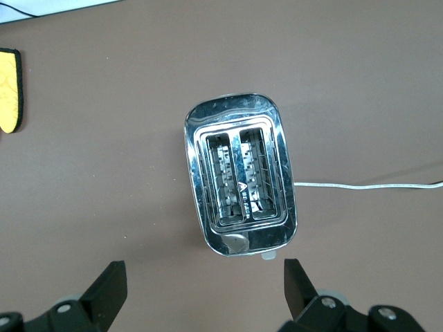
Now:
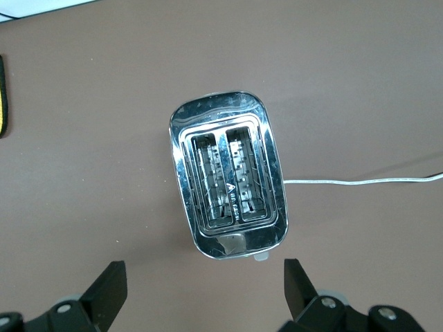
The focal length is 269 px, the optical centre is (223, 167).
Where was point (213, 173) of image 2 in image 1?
[223, 173]
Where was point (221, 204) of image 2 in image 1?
[229, 203]
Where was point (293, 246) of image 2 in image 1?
[299, 247]
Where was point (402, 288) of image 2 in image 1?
[404, 293]
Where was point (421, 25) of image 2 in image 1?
[429, 35]
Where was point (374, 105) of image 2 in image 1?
[382, 112]
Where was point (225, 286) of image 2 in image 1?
[230, 284]
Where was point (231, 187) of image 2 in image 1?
[243, 186]
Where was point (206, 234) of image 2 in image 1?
[217, 231]
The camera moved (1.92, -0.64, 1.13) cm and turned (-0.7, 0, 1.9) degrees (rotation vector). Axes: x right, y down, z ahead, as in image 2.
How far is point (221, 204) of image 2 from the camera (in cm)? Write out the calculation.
Match in image 1: (229, 203)
Lens distortion: small
Corrected for the turn = (229, 203) rotated by (0.7, 0, -1.9) degrees = (230, 199)
Disparity in x = 230 - 221 = 9 px, too small to triangulate
Depth by eye ≈ 47.7 cm
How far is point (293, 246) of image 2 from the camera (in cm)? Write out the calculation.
Match in image 1: (299, 247)
Lens distortion: small
Corrected for the turn = (299, 247) rotated by (0.7, 0, -1.9) degrees = (301, 241)
Disparity in x = 301 - 293 = 8 px, too small to triangulate
Depth by eye ≈ 58.3 cm
